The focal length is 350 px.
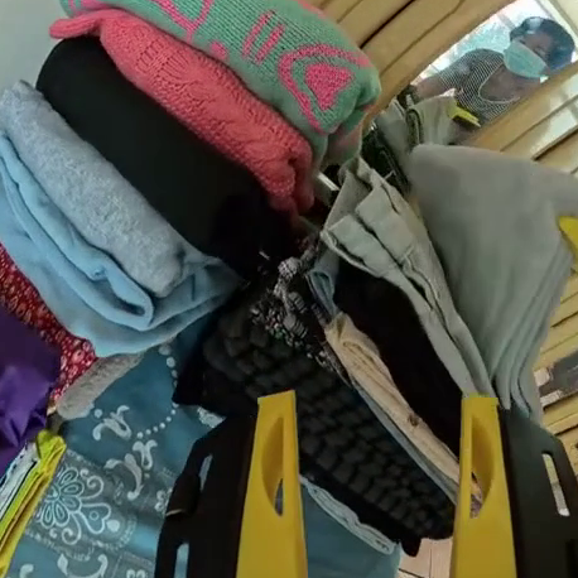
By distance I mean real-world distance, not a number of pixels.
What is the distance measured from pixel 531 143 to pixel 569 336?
605 millimetres

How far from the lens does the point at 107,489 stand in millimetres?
399

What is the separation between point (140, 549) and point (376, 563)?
424 millimetres

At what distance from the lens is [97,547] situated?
0.34 meters

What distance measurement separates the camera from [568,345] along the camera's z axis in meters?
0.89

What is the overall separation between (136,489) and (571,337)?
1.20 metres

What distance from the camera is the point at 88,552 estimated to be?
32.9cm

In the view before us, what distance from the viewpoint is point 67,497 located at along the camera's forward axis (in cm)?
36.4

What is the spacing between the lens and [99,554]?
33.3 centimetres

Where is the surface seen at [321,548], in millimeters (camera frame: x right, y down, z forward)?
(36, 420, 477)

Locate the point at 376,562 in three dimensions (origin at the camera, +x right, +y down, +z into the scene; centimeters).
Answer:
(14.3, 49.0, 49.7)

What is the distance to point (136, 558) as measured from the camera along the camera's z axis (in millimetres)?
351

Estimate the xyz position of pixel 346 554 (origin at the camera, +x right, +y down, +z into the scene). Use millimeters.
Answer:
(82, 451, 487)

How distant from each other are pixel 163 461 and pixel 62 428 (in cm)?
15.3

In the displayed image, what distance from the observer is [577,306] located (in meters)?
0.84

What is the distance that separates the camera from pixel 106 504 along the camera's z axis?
384mm
